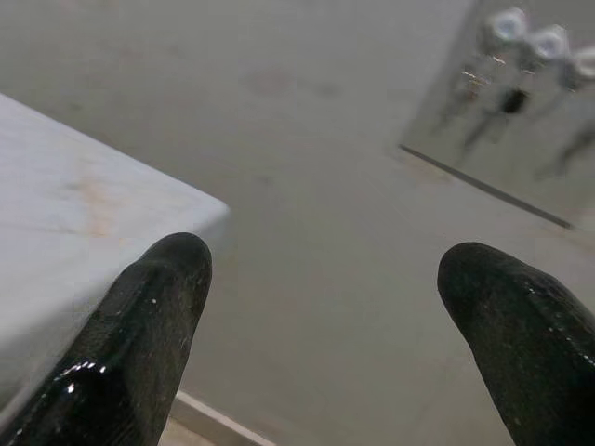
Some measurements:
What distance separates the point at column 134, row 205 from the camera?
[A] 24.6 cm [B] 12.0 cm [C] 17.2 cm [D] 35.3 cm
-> D
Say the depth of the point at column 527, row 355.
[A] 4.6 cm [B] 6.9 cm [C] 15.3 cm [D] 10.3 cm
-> B
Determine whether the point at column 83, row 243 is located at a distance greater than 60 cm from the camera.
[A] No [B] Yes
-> A
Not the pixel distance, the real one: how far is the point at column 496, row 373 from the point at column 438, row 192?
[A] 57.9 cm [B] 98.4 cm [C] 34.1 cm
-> A
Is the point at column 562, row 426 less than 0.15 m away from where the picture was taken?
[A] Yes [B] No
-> A
